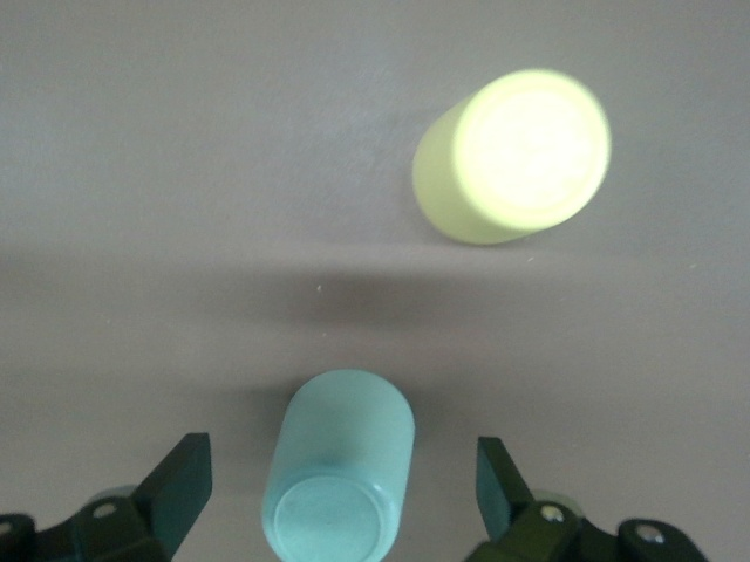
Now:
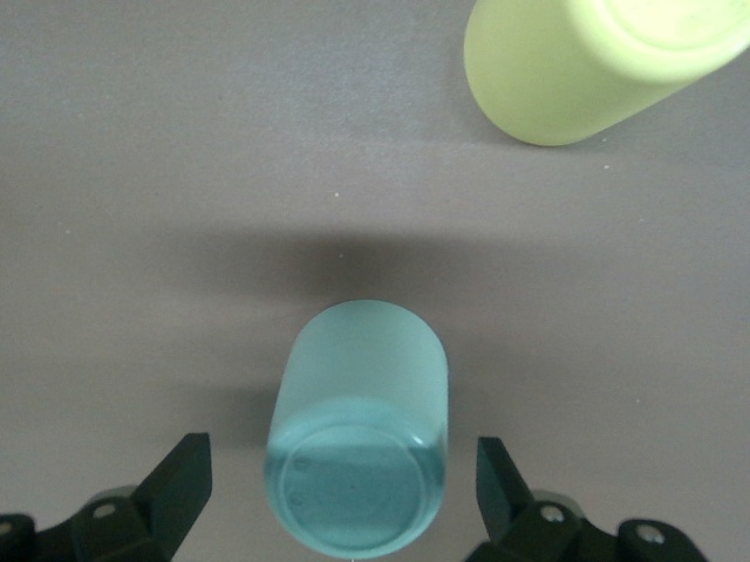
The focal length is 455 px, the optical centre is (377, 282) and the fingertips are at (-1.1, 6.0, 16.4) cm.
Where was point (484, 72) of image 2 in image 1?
[425, 197]
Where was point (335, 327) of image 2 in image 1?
[323, 394]
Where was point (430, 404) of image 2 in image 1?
[395, 461]
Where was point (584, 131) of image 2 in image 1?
[501, 239]
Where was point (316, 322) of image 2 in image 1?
[309, 388]
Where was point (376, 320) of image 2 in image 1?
[356, 389]
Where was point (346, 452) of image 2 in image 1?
[325, 498]
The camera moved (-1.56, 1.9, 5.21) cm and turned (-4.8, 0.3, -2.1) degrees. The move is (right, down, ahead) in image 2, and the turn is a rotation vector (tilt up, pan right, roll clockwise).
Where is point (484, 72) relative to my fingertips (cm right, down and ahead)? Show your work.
Match in image 1: (425, 197)
Lens distortion: small
Without the rotation = (425, 197) rotated by (4.8, -0.3, 2.1) degrees = (427, 159)
Shift in y = 159 - 72 = 87 px
Pixels from centre = 159 - 282 = -123 px
Depth = (focal length * move down - pixels from centre * move ahead) / shift = (455 * 1.9 - (-123) * 5.21) / 87 = (864.5 - (-640.83)) / 87 = 1505.33 / 87 = 17.3 cm
Right of the camera ≈ 4.1 cm
Down from the camera ≈ -8.1 cm
Offset = (right, down, depth) - fingertips = (4.1, -8.1, 17.3) - (-1.1, 6.0, 16.4) = (5.2, -14.1, 0.9) cm
Between the fingers? no
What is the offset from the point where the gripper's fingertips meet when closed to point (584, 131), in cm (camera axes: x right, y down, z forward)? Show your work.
Match in image 1: (501, 239)
Lens distortion: small
Without the rotation = (501, 239) rotated by (4.8, -0.3, 2.1) degrees = (502, 205)
Shift in x = 502 - 584 = -82 px
Pixels from centre = 502 - 377 = 125 px
Depth = (focal length * move right - pixels from centre * move ahead) / shift = (455 * (-1.56) - 125 * 5.21) / (-82) = (-709.8 - 651.25) / (-82) = -1361.05 / (-82) = 16.6 cm
Right of the camera = (x - centre x) * depth / focal length = (584 - 377) * 16.6 / 455 = 7.6 cm
Down from the camera = (y - centre y) * depth / focal length = (131 - 282) * 16.6 / 455 = -5.5 cm
Offset = (right, down, depth) - fingertips = (7.6, -5.5, 16.6) - (-1.1, 6.0, 16.4) = (8.7, -11.5, 0.2) cm
Between the fingers? no
